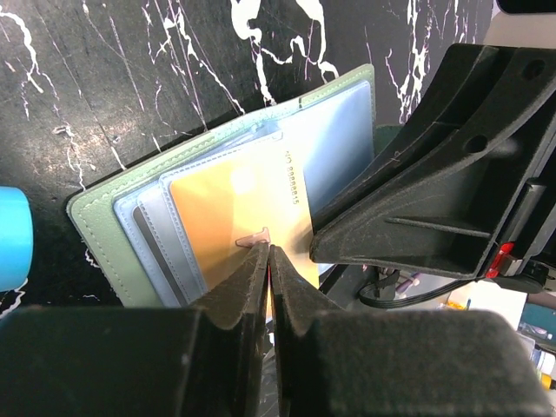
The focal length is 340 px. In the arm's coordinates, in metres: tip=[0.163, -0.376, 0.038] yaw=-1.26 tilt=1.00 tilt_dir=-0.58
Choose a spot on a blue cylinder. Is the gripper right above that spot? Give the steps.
Blue cylinder: at (16, 221)
Spot straight below the gripper: (230, 239)
Error right in the image ≈ -0.087 m
Error up in the image ≈ 0.037 m
Image right, in the arm's axes = (cos(yaw), sin(yaw)) = (cos(-1.26), sin(-1.26)) = (0.306, -0.952)
Image up, in the arm's axes = (-sin(yaw), cos(yaw)) = (0.952, 0.306)
Move = error right × image right + error up × image up = -0.087 × (0.306, -0.952) + 0.037 × (0.952, 0.306) = (0.009, 0.094) m
Goal = tip + move = (0.163, -0.376) + (0.009, 0.094) = (0.172, -0.282) m
Distance to move = √(0.009² + 0.094²) = 0.094 m
Lined up (within 0.02 m)? 0.094 ≥ 0.02, so no
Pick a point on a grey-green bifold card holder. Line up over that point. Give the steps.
Grey-green bifold card holder: at (118, 216)
Spot straight below the gripper: (230, 239)
Error right in the image ≈ -0.055 m
Error up in the image ≈ 0.026 m
Image right, in the arm's axes = (cos(yaw), sin(yaw)) = (cos(-1.26), sin(-1.26)) = (0.306, -0.952)
Image up, in the arm's axes = (-sin(yaw), cos(yaw)) = (0.952, 0.306)
Move = error right × image right + error up × image up = -0.055 × (0.306, -0.952) + 0.026 × (0.952, 0.306) = (0.008, 0.060) m
Goal = tip + move = (0.163, -0.376) + (0.008, 0.060) = (0.171, -0.316) m
Distance to move = √(0.008² + 0.060²) = 0.061 m
Already lined up (within 0.02 m)? 0.061 ≥ 0.02, so no
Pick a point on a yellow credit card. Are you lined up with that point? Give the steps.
Yellow credit card: at (241, 200)
Spot straight below the gripper: (230, 239)
Error right in the image ≈ -0.011 m, after correcting for the viewing angle (in raw pixels, the point is right of the landing spot)
Error up in the image ≈ 0.025 m
Image right, in the arm's axes = (cos(yaw), sin(yaw)) = (cos(-1.26), sin(-1.26)) = (0.306, -0.952)
Image up, in the arm's axes = (-sin(yaw), cos(yaw)) = (0.952, 0.306)
Move = error right × image right + error up × image up = -0.011 × (0.306, -0.952) + 0.025 × (0.952, 0.306) = (0.020, 0.018) m
Goal = tip + move = (0.163, -0.376) + (0.020, 0.018) = (0.183, -0.358) m
Distance to move = √(0.020² + 0.018²) = 0.027 m
Lined up (within 0.02 m)? 0.027 ≥ 0.02, so no
